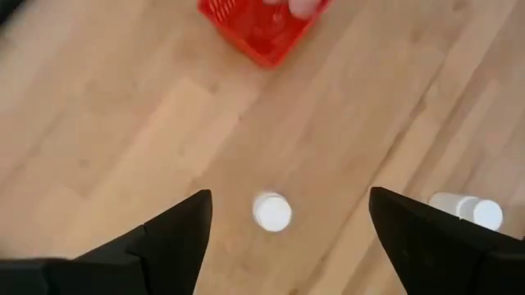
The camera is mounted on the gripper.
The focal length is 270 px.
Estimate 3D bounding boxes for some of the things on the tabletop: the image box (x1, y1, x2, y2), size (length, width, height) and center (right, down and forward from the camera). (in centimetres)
1. white bottle: [253, 192, 292, 232], [3.6, 3.5, 6.9], [0.8, 7.1, 30.6] cm

